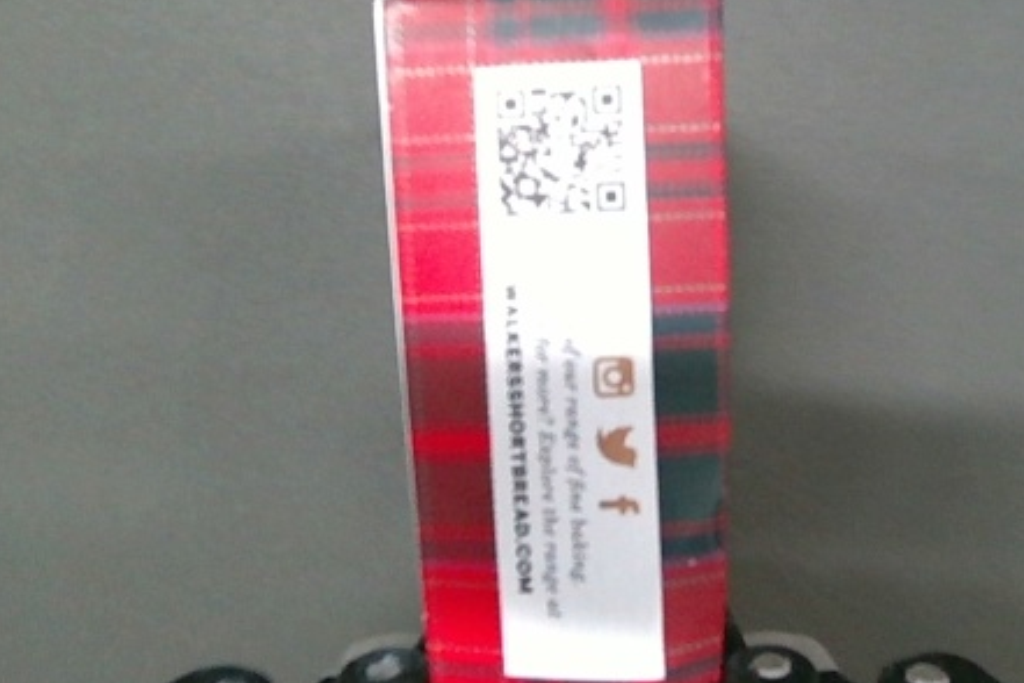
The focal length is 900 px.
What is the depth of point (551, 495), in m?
0.110
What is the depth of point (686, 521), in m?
0.109
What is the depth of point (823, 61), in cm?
20.8
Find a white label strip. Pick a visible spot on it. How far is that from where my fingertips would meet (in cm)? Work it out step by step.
Where the fingertips would meet: pixel (582, 582), depth ≈ 16.3 cm
White label strip: pixel (558, 128), depth ≈ 10.1 cm
Ahead = object depth - fingertip depth = 10.1 - 16.3 = -6.2 cm
Right of the fingertips ≈ 0.2 cm
Down from the fingertips ≈ -7.1 cm
Total distance = √(ahead² + right² + down²) = √((-6.2)² + 0.2² + (-7.1)²) = 9.4 cm
